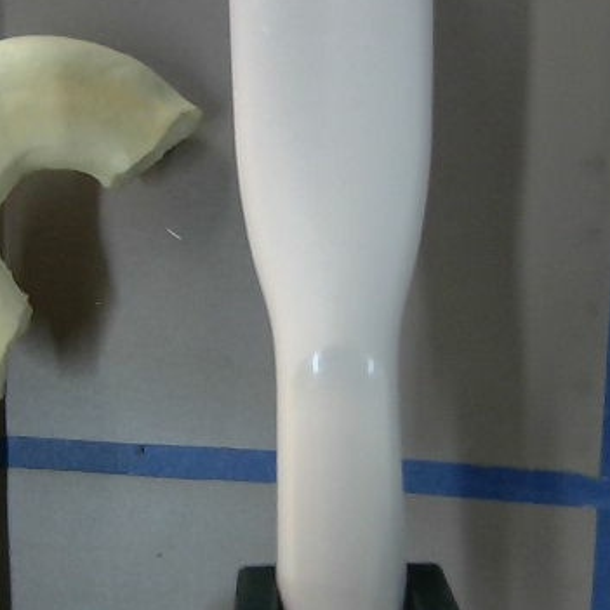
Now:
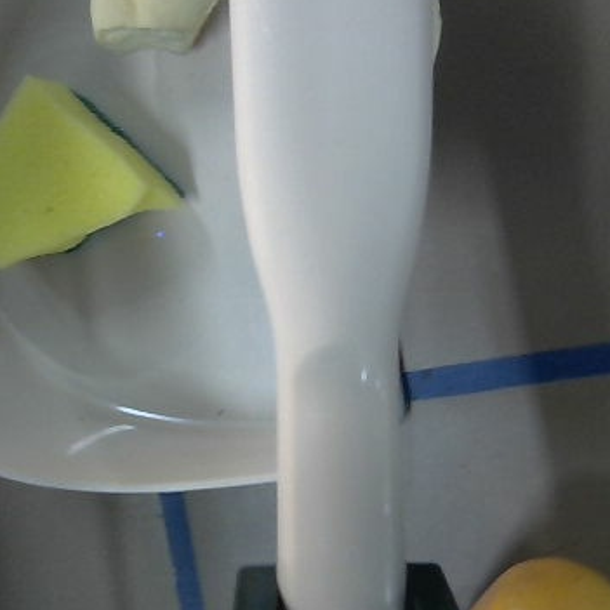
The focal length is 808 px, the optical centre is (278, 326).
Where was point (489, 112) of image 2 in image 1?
hidden
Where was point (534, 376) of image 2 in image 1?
[251, 481]
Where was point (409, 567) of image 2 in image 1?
on the gripper
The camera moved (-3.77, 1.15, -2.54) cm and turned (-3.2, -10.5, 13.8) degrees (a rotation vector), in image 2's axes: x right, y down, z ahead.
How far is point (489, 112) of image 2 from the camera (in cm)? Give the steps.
Match in image 1: hidden, so can't triangulate
Estimated depth ≈ 24.8 cm
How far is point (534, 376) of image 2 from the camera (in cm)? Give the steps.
Match in image 1: (251, 481)
Lens distortion: small
Without the rotation = (251, 481) rotated by (3.2, 10.5, -13.8) degrees = (431, 421)
Disparity in x = 431 - 534 = -103 px
Pixels from centre = 431 - 278 = 153 px
Depth = (focal length × move right - pixels from centre × move ahead) / disparity = (808 × (-3.77) - 153 × (-2.54)) / (-103) = (-3046.16 - (-388.62)) / (-103) = -2657.54 / (-103) = 25.8 cm
